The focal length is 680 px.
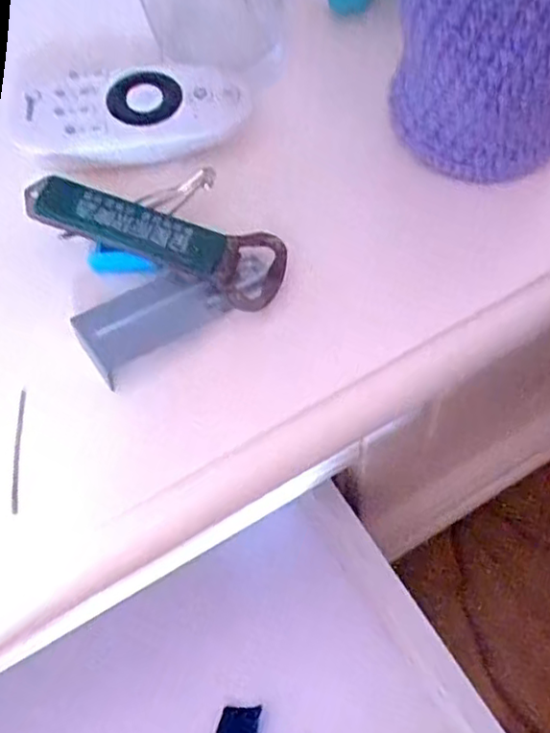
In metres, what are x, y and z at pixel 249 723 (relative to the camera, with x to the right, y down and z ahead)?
(-0.018, 0.254, 0.458)

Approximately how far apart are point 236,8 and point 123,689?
0.431 m

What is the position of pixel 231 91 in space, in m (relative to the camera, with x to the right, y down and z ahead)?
(-0.017, -0.121, 0.333)

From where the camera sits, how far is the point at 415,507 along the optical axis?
551 mm

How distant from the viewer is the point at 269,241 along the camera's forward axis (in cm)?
30.3

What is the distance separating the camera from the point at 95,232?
0.296 m

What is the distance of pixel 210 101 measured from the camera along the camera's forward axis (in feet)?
1.089

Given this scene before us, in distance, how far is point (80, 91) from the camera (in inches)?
13.37

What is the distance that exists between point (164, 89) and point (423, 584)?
1.701ft

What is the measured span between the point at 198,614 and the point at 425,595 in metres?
0.282

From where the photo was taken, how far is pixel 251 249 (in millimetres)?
301

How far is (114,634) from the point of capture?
48.8cm

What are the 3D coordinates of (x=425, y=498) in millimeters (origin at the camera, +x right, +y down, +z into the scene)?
(126, 111, 549)

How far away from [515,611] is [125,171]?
0.562 m

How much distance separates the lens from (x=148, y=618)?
1.596 feet

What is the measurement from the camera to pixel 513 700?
1.981ft
